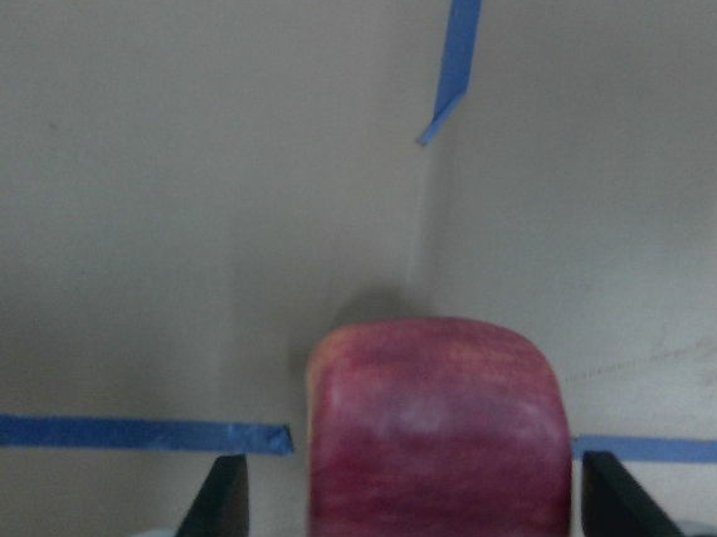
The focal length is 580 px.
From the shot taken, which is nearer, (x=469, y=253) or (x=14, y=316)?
(x=14, y=316)

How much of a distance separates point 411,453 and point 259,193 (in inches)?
3.49

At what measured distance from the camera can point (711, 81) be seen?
0.204m

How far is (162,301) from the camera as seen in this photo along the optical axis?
0.179 meters

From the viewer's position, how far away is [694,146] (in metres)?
0.207

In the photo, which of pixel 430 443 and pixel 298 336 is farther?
pixel 298 336

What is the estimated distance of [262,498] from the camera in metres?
0.197

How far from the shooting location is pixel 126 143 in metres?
0.169

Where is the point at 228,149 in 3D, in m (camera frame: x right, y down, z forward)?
(-0.039, -0.036, 0.175)

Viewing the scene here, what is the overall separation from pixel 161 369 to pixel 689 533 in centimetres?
21.8

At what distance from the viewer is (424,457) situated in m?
0.143

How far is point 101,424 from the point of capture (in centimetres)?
18.1

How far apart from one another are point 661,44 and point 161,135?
16.8 centimetres

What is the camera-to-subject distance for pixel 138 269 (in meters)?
0.176

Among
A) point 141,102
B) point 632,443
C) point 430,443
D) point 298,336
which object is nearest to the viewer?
point 430,443

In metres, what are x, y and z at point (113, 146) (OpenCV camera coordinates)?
(-0.071, -0.035, 0.169)

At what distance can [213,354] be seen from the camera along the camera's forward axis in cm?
18.5

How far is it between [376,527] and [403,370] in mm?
38

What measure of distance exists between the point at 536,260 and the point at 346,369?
88 millimetres

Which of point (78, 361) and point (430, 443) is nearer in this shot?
point (430, 443)

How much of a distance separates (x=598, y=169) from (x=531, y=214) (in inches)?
1.13

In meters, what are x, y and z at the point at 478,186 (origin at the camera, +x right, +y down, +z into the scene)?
(0.040, -0.027, 0.193)

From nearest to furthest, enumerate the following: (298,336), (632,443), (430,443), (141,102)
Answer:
(430,443)
(141,102)
(298,336)
(632,443)
